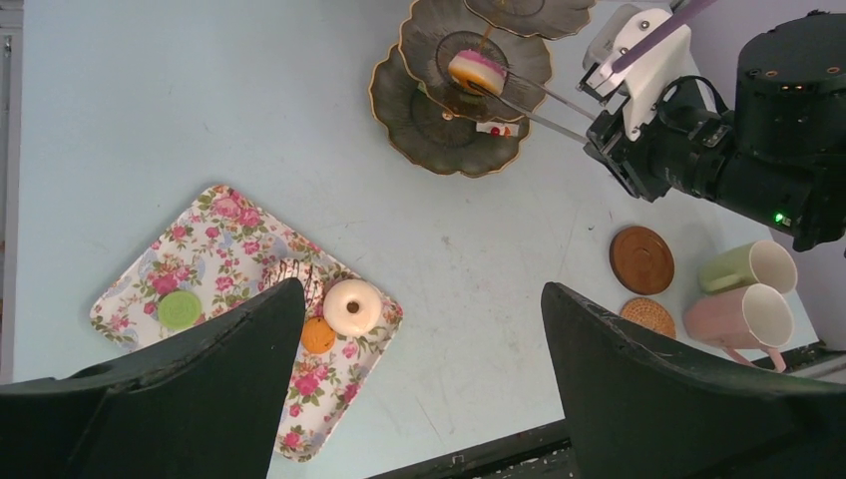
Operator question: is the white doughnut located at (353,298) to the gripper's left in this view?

Yes.

